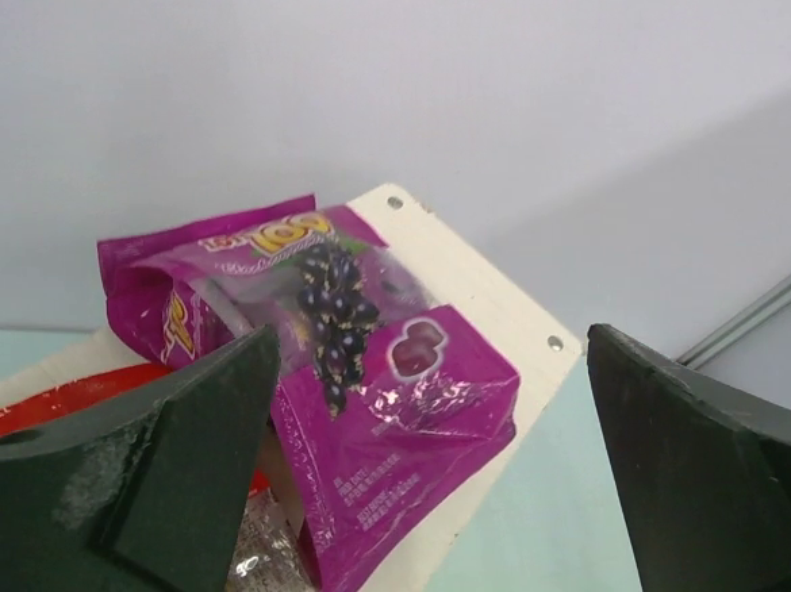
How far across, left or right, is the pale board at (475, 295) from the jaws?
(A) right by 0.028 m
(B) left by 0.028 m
A
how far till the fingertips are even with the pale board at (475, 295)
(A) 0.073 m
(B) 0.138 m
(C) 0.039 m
B
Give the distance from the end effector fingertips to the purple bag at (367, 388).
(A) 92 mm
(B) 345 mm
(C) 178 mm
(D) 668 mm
A
